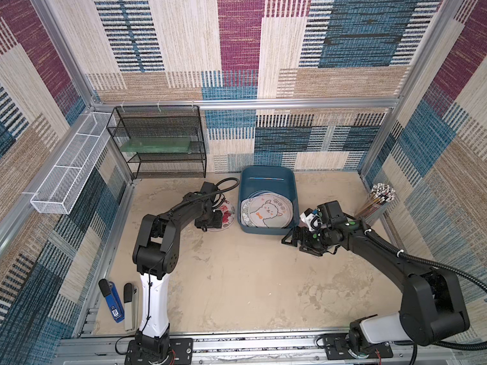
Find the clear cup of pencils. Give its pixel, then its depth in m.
(381, 194), 0.899 m
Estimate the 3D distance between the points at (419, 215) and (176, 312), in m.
0.94
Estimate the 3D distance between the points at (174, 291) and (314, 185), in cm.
78.8
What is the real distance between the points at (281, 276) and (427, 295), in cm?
51.6
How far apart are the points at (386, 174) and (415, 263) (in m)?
0.72
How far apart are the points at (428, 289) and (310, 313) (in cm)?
46.0
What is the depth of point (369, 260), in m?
0.57
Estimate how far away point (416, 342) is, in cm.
45.5
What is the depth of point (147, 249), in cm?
57.2
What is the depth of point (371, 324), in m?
0.65
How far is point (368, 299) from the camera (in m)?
0.85
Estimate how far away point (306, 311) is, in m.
0.82
